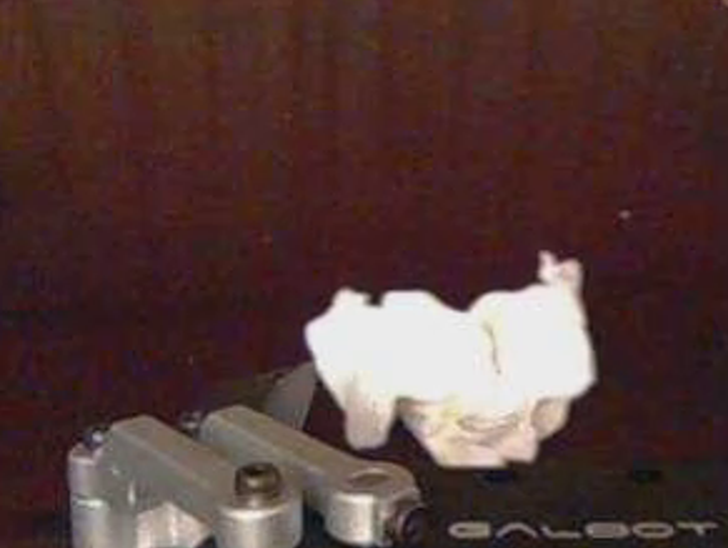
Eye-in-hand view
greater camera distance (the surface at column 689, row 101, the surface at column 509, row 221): The surface at column 689, row 101.
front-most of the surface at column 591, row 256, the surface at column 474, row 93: The surface at column 591, row 256.
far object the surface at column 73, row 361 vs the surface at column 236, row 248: The surface at column 236, row 248.
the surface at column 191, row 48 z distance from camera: 18.1 inches.
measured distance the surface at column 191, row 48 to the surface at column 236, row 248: 6.6 inches.
